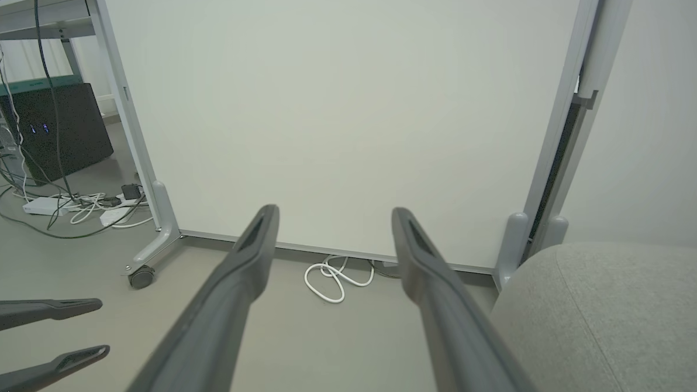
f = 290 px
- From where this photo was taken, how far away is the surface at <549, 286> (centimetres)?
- That's 33.7 centimetres.
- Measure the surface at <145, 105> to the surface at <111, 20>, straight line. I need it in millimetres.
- roughly 199 millimetres
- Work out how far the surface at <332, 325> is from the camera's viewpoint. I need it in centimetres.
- Roughly 66.6 centimetres.
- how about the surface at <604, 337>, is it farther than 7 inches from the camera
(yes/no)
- yes
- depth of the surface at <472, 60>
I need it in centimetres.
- The depth is 53.4 centimetres.
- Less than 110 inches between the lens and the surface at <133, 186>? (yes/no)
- yes
